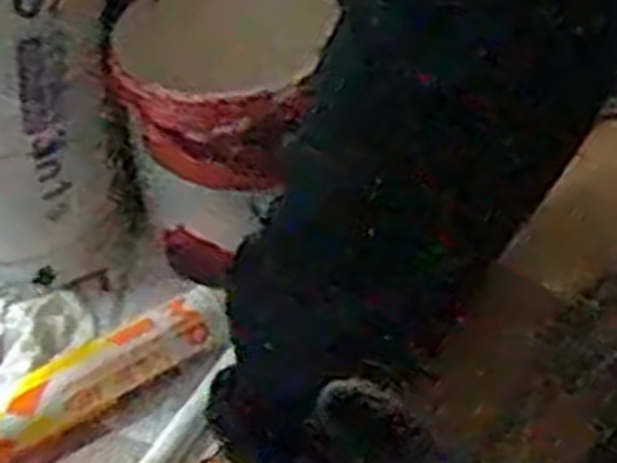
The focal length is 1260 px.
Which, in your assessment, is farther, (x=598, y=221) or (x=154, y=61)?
(x=154, y=61)

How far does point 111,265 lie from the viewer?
0.975 m

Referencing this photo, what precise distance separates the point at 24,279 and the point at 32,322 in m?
0.035

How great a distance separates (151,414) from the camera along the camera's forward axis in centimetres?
85.1

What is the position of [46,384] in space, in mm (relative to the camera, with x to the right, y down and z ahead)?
(-175, 102, 839)

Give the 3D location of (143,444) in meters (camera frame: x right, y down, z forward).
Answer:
(-0.111, 0.143, 0.844)

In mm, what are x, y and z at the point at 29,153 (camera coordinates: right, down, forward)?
(-197, -55, 884)

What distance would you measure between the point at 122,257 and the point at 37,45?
0.672 feet

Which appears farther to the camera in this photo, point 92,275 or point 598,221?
point 92,275

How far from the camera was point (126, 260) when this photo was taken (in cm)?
98.2

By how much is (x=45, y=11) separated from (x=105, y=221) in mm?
191

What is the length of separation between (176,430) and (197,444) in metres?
0.017

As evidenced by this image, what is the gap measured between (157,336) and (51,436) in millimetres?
98

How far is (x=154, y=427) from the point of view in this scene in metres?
0.849

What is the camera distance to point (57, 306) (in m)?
0.930

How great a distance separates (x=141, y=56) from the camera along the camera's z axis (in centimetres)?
92.2

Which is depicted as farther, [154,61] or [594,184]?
[154,61]

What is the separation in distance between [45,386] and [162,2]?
287 millimetres

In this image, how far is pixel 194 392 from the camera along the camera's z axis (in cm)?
86.3

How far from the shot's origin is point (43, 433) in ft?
2.728

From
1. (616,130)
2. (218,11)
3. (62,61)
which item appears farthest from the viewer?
(218,11)

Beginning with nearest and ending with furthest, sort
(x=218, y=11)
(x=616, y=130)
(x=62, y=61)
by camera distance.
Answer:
(x=616, y=130) < (x=62, y=61) < (x=218, y=11)

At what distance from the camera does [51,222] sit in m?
0.926
